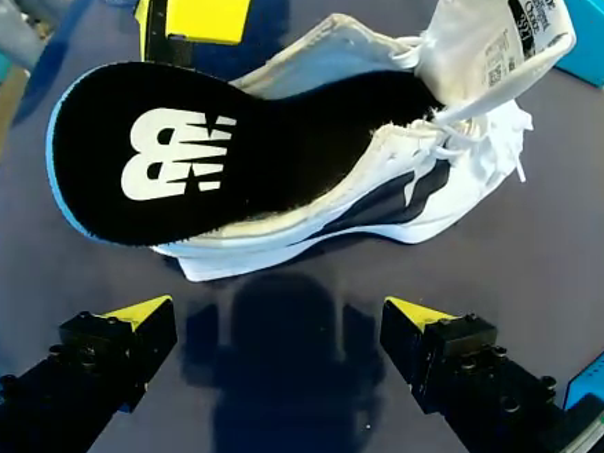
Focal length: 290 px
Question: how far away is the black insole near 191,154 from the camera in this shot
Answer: The depth is 9.4cm.

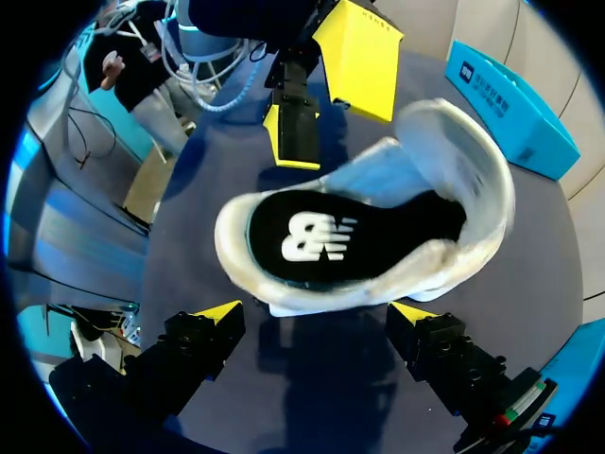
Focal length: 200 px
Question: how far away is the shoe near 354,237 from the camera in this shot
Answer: The depth is 13.7cm.

